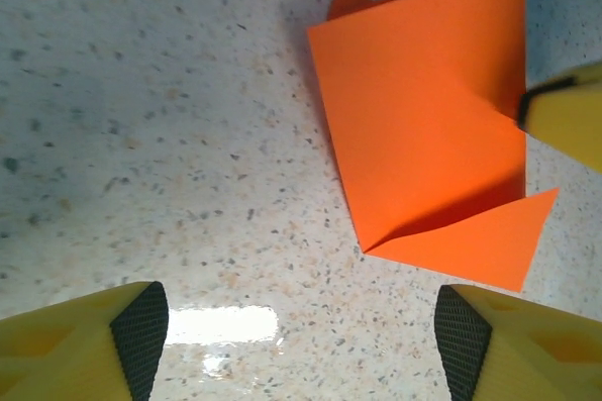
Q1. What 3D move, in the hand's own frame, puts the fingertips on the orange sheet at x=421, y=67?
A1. Right: 1.8 in / up: 1.4 in / forward: 3.3 in.

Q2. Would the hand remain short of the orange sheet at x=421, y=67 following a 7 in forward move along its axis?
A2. No.

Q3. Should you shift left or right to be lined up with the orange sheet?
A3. Right.

